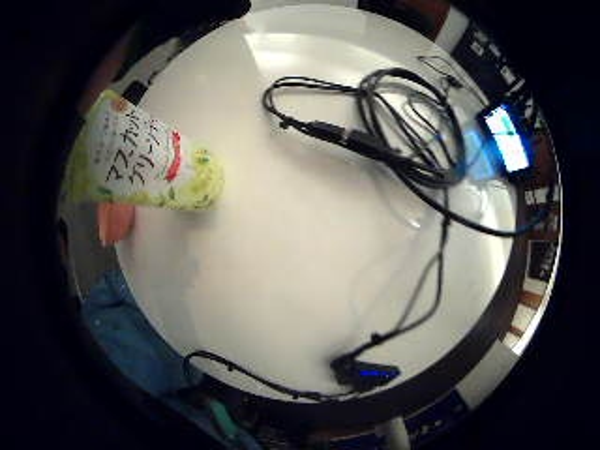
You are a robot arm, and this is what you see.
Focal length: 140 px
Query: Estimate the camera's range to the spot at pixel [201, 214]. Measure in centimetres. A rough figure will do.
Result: 14 centimetres
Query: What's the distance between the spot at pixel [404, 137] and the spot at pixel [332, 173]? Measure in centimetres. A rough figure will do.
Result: 9 centimetres
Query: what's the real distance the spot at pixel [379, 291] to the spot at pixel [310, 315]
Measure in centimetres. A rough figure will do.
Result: 7 centimetres
